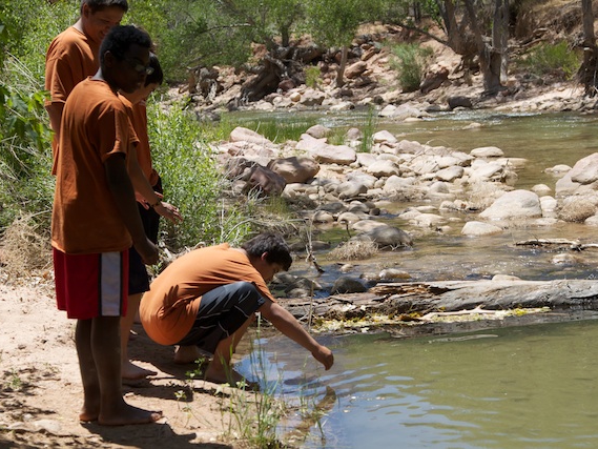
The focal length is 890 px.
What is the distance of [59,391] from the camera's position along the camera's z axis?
377 cm

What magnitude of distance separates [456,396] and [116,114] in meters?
2.06

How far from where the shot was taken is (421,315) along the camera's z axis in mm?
5458

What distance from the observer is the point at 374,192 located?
12.5 metres

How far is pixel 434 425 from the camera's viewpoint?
12.2 ft

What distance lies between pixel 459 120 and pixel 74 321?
62.1 feet

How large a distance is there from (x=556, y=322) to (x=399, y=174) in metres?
8.71

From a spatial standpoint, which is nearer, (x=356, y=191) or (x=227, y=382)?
(x=227, y=382)

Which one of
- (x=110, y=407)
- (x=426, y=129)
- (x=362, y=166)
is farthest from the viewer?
(x=426, y=129)

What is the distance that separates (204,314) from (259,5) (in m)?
32.0

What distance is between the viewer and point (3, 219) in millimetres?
6504

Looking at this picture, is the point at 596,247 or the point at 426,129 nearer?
the point at 596,247

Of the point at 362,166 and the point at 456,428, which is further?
the point at 362,166

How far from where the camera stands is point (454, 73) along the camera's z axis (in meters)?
31.2

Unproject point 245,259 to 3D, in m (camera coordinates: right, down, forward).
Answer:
(-0.25, 0.16, 4.18)

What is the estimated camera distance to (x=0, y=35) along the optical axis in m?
2.97

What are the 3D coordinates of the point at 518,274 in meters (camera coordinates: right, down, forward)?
(1.78, 0.41, 7.24)

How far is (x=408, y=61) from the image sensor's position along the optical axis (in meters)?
30.9

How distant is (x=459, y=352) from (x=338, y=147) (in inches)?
406

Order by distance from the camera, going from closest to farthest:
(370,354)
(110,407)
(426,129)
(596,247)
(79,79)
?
(110,407) → (79,79) → (370,354) → (596,247) → (426,129)

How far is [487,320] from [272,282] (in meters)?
2.01

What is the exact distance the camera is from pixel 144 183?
12.0ft

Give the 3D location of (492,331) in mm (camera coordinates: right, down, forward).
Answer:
(1116, 619, 5157)
